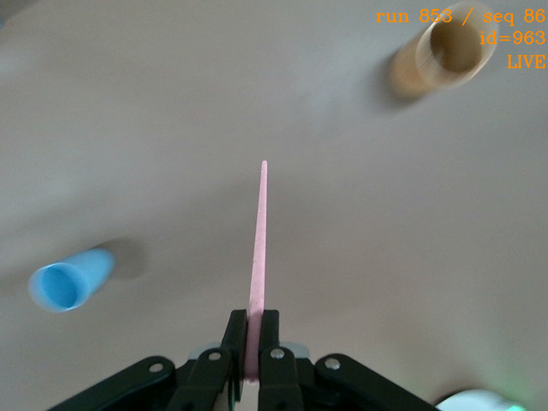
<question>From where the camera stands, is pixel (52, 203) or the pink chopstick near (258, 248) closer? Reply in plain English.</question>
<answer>The pink chopstick near (258, 248) is nearer the lens.</answer>
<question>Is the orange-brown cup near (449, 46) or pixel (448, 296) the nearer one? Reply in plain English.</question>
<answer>It's the orange-brown cup near (449, 46).</answer>
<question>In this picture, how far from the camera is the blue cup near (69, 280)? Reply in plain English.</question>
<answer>56.3 cm or so.</answer>
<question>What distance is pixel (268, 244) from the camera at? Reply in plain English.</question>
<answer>It's 58.7 cm away.</answer>
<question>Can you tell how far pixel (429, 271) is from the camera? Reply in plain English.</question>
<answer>It's roughly 58.5 cm from the lens.</answer>
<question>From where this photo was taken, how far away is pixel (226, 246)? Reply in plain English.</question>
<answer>Pixel (226, 246) sits about 59.3 cm away.</answer>
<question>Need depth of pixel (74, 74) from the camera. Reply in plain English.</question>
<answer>Roughly 53.6 cm from the viewpoint.</answer>
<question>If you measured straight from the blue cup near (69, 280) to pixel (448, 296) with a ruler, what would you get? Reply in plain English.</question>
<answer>About 66.7 cm apart.</answer>
